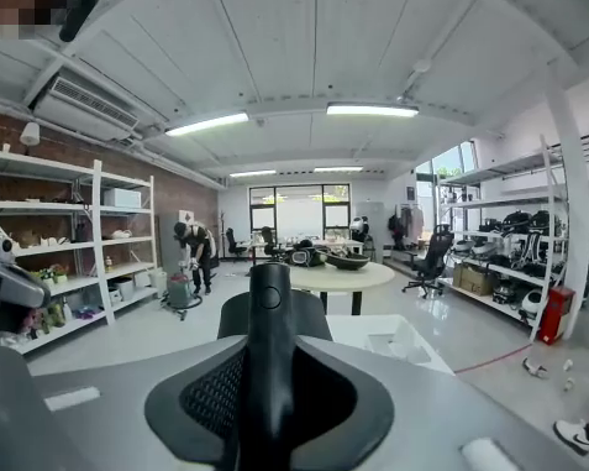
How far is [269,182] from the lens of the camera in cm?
536.6

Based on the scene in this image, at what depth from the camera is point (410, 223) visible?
209.37 inches

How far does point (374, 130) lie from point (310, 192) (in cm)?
257.0

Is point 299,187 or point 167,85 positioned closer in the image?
point 167,85

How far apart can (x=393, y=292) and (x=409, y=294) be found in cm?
26.0

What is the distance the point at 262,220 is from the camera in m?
5.411

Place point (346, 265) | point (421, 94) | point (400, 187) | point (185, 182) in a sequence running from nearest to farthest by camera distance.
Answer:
point (346, 265) → point (421, 94) → point (185, 182) → point (400, 187)

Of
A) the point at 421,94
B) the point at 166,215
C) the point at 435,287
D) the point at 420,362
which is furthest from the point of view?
the point at 166,215

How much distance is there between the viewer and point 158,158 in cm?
276.2

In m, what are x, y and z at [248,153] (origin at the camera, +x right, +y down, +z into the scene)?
(-1.022, -1.889, 4.024)

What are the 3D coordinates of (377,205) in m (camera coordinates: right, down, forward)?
(2.433, -0.872, 5.298)

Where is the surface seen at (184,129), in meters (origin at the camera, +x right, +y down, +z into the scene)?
(-1.436, -1.450, 2.063)

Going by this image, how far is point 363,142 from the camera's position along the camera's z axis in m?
3.605

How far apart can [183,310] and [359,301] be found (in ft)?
7.274

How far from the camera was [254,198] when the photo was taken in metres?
5.413

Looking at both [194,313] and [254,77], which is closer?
[254,77]

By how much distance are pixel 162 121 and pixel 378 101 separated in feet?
10.204

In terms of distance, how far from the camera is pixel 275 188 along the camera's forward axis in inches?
211.42

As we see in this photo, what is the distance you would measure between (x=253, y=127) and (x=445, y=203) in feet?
11.457

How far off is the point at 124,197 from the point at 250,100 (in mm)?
2161

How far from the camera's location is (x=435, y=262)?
2.385m

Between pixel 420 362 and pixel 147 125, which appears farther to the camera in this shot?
pixel 147 125

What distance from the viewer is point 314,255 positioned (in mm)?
1539
